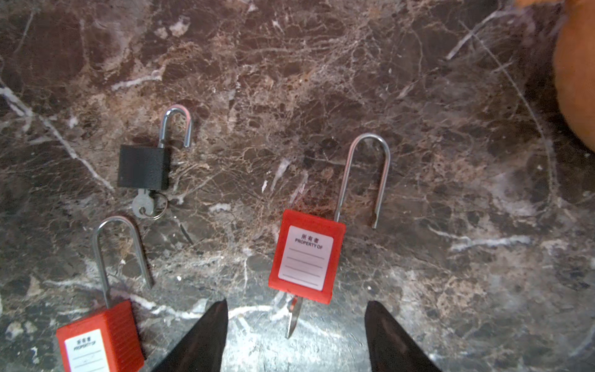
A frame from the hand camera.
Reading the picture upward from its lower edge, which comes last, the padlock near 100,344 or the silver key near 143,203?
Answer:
the silver key
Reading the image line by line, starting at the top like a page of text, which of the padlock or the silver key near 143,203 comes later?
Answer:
the padlock
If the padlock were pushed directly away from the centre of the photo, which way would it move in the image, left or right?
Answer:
left
